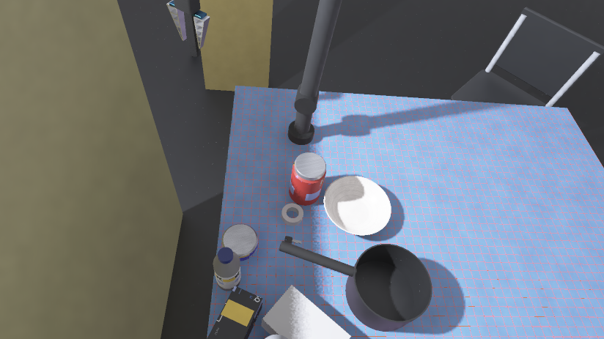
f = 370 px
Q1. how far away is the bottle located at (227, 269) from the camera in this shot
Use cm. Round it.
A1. about 73 cm

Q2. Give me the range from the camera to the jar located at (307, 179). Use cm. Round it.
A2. about 87 cm

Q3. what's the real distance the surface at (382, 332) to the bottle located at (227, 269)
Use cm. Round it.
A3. about 37 cm

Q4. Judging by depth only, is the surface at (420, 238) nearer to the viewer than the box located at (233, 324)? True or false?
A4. false

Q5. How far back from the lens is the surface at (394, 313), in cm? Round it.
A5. about 84 cm

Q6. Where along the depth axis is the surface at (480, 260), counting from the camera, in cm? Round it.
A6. about 94 cm

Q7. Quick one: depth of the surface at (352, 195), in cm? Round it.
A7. about 101 cm

